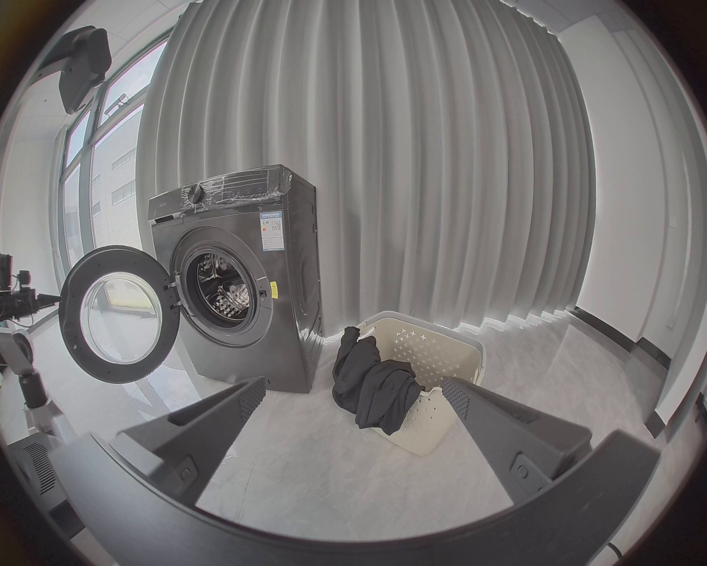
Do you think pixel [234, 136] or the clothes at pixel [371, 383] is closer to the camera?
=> clothes at pixel [371, 383]
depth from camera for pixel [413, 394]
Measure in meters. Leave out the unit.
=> 0.390
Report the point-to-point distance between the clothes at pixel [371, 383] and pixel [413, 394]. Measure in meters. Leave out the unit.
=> 0.104
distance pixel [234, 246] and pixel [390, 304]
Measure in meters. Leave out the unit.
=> 0.849
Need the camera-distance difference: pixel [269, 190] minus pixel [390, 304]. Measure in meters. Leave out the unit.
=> -0.638
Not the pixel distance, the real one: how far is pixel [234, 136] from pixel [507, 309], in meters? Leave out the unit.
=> 1.995
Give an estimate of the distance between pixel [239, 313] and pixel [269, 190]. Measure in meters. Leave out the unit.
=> 0.608
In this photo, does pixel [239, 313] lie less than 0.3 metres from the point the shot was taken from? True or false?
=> false
